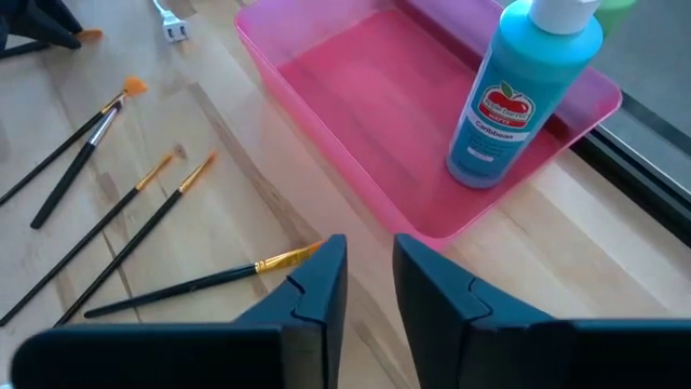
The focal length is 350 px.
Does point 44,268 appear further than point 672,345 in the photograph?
Yes

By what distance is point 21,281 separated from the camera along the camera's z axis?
10.50 inches

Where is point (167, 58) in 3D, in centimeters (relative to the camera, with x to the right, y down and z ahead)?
(-18.4, -13.9, 36.5)

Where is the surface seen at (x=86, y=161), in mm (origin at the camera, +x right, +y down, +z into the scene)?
(-231, -27, 313)

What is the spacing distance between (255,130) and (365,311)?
0.607 ft

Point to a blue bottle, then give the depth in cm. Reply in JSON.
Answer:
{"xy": [518, 103], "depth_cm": 19.4}

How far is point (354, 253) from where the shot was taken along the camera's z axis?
267 mm

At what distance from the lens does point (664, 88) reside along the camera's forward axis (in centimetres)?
131.4

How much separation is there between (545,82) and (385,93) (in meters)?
0.17

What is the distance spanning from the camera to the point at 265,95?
338 mm

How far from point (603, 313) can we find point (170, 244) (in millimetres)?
322

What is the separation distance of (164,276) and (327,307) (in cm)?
24.5

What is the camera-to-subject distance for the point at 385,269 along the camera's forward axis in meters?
0.26

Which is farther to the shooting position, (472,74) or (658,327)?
(472,74)

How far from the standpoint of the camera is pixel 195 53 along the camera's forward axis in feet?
1.20

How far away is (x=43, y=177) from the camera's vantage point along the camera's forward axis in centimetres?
30.7

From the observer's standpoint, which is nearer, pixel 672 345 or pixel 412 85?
pixel 672 345

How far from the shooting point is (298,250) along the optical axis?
269 millimetres

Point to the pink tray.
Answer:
(356, 163)
